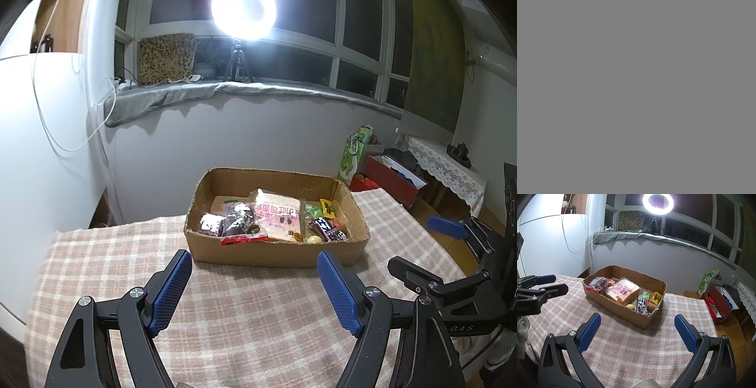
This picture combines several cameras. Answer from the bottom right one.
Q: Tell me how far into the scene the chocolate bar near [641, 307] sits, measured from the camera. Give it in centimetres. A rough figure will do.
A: About 25 cm
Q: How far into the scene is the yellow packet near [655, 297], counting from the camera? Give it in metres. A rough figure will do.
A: About 0.31 m
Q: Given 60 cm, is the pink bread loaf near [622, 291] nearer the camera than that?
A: Yes
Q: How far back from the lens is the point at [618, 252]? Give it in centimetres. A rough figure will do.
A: About 71 cm
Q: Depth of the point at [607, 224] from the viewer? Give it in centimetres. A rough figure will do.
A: About 103 cm
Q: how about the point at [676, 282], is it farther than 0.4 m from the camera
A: Yes
